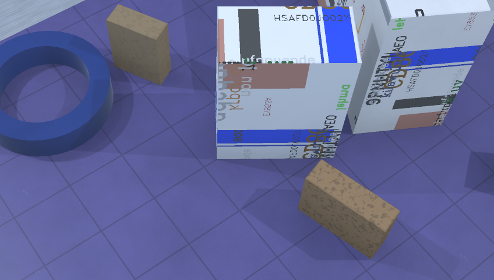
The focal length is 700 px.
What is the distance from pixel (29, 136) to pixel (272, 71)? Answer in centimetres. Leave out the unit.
20
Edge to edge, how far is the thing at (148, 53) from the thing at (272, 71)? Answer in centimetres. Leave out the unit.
5
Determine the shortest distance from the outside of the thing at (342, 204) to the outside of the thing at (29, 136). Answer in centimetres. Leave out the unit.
17
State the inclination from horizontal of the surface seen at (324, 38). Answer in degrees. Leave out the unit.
0
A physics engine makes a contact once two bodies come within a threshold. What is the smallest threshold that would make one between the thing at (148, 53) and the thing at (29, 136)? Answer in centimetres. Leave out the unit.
1
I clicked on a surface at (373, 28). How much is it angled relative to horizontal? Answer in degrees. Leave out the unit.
90
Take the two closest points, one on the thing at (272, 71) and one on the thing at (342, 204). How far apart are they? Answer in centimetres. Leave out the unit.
3
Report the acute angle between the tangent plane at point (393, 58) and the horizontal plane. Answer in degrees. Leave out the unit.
90
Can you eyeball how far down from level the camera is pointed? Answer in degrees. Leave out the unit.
58
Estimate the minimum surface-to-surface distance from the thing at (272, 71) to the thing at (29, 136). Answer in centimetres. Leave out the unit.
9
